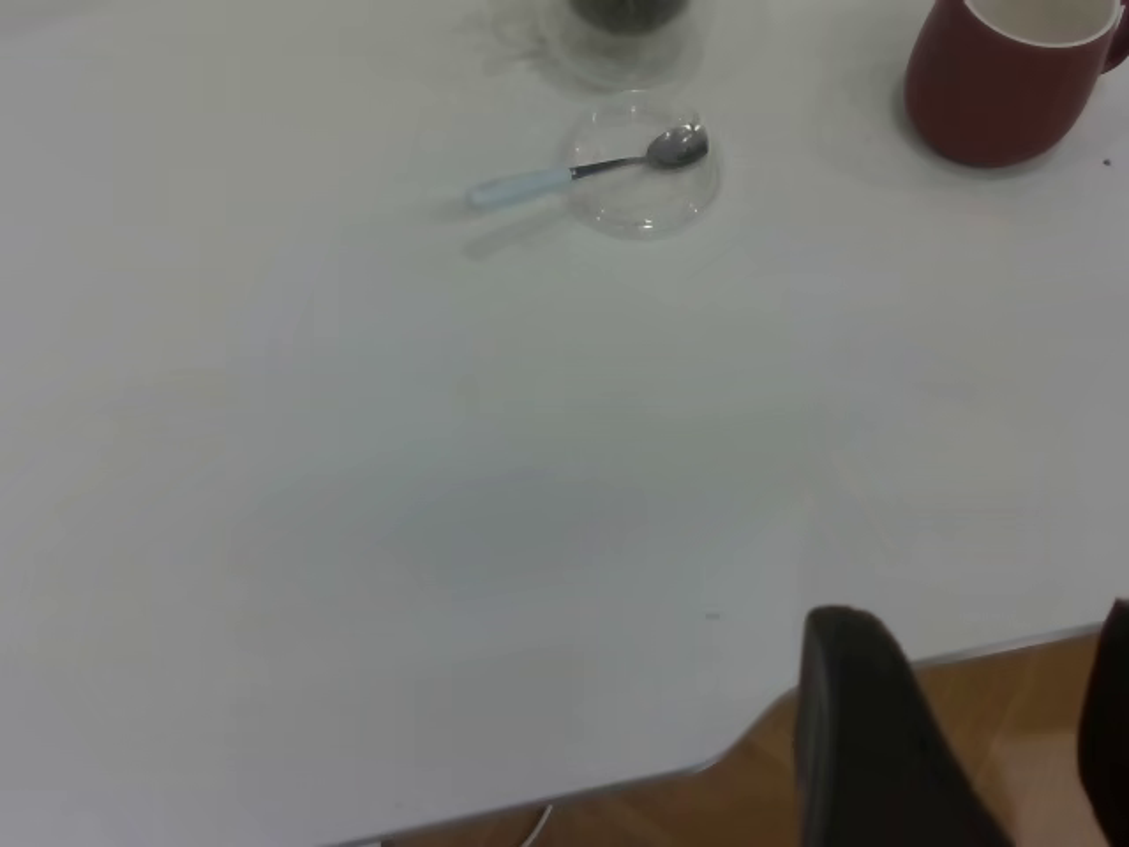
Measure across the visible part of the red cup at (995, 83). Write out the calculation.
True size ≈ 9.3 cm
Endpoints: (905, 83), (1094, 83)
Size in pixels = 1094 - 905 = 189 px
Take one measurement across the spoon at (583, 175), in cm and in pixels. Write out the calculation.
True size ≈ 12.9 cm
Endpoints: (474, 208), (706, 139)
Size in pixels = sqrt((706 - 474)^2 + (208 - 139)^2) = 242 px
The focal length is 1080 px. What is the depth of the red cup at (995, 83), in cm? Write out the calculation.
Depth = focal length * true size / size in pixels = 1080 * 9.3 / 189 = 53.1 cm
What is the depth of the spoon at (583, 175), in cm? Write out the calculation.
Depth = focal length * true size / size in pixels = 1080 * 12.9 / 242 = 57.6 cm
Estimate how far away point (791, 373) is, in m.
0.523
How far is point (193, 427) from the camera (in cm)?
51.0
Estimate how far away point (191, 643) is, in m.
0.466
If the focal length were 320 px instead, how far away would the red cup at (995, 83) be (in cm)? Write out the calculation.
Depth = focal length * true size / size in pixels = 320 * 9.3 / 189 = 15.7 cm
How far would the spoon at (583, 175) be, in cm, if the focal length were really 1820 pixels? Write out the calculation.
Depth = focal length * true size / size in pixels = 1820 * 12.9 / 242 = 97.0 cm
